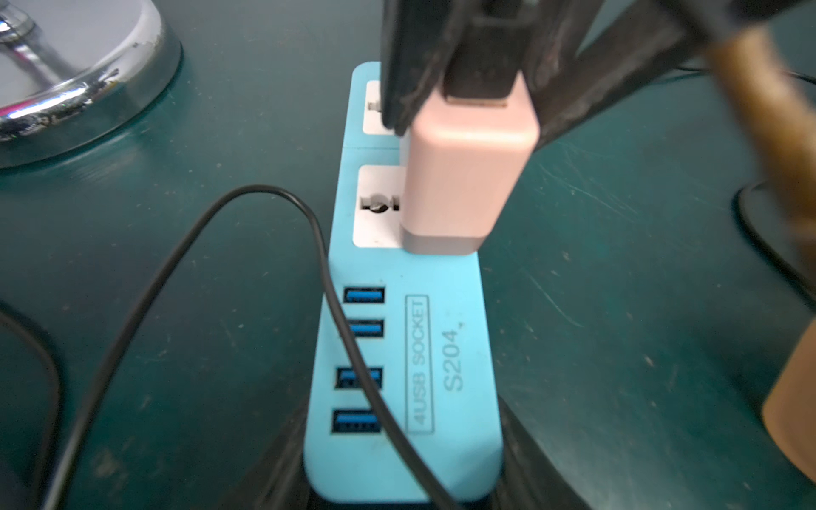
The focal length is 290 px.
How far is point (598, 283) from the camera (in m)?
0.116
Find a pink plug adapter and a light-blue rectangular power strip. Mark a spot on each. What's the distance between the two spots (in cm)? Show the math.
Pink plug adapter: at (468, 142), depth ≈ 5.7 cm
Light-blue rectangular power strip: at (426, 351), depth ≈ 7.6 cm
Gap across the image ≈ 4.6 cm
Depth gap = 7.6 - 5.7 = 1.9 cm
Distance = √(gap across the image² + depth gap²) = √(4.6² + 1.9²) = 5.0 cm
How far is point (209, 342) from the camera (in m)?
0.101
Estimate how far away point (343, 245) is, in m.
0.088
